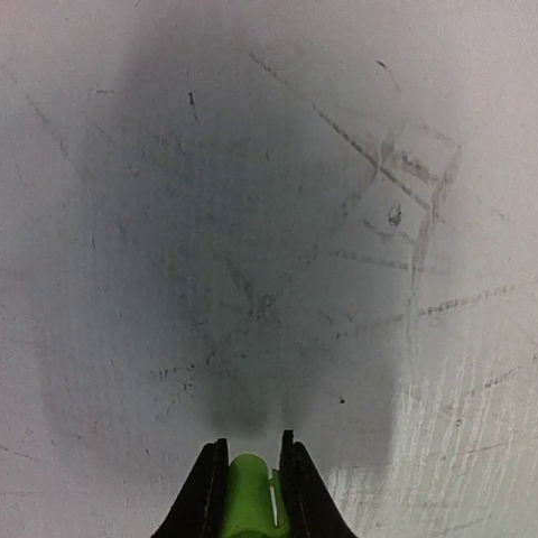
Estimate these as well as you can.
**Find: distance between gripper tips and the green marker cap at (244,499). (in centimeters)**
2.3 centimeters

